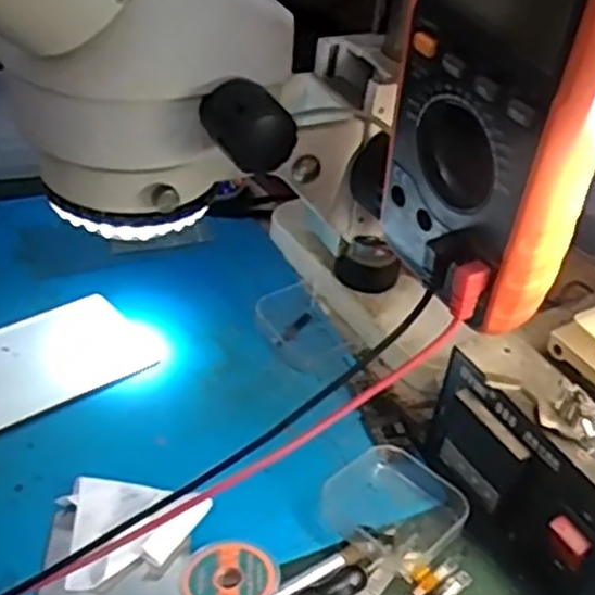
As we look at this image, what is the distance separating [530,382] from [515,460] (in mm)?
38

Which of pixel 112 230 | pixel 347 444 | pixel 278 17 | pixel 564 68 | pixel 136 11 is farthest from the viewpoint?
pixel 347 444

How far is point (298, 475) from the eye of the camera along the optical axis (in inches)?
17.01

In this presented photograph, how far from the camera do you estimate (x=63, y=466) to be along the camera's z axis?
1.381 ft

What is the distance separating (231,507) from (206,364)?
0.103 meters

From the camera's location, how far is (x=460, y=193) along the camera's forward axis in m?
0.315

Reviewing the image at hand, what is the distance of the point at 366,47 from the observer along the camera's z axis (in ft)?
1.499

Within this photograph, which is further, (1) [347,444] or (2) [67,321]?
(2) [67,321]

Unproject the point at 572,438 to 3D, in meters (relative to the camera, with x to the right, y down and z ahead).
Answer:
(0.123, 0.063, 0.356)

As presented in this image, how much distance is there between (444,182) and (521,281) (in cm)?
5.0

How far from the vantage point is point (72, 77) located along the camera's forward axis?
320 millimetres

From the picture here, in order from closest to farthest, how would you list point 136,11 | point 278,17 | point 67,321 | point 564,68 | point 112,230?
1. point 564,68
2. point 136,11
3. point 278,17
4. point 112,230
5. point 67,321

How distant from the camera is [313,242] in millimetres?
561

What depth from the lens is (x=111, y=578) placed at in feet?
1.230

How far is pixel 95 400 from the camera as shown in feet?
1.493

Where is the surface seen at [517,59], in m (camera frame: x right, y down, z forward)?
(0.072, -0.078, 0.261)

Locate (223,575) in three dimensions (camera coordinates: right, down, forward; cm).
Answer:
(-3.5, 13.0, 37.6)

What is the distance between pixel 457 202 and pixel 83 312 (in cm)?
27.8

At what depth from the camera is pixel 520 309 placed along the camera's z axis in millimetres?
323

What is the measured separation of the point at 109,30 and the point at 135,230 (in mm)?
114

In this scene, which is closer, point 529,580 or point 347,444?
point 529,580

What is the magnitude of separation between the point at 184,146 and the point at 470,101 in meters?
0.128

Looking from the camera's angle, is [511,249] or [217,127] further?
[217,127]
